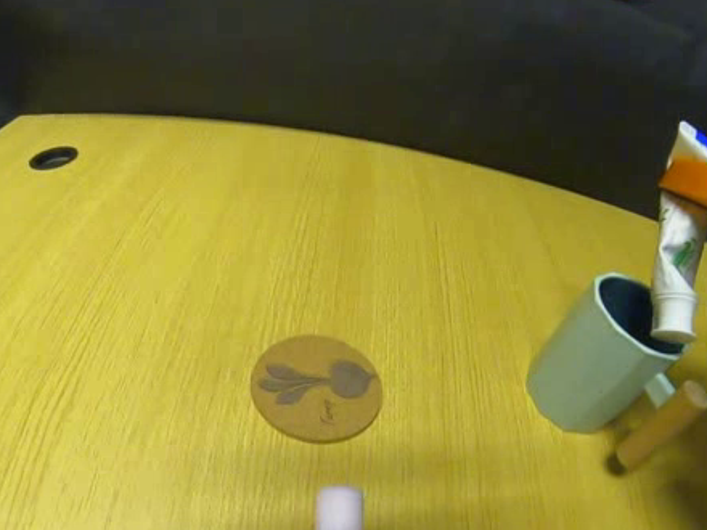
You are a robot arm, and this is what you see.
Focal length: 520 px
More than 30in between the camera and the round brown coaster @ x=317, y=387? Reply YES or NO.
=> NO
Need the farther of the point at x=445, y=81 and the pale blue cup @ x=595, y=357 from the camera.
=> the point at x=445, y=81
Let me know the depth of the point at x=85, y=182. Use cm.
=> 48.3cm
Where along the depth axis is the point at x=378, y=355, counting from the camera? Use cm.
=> 36.6cm
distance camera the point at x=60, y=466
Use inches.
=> 9.4in
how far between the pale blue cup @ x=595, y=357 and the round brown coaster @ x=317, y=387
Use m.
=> 0.187m
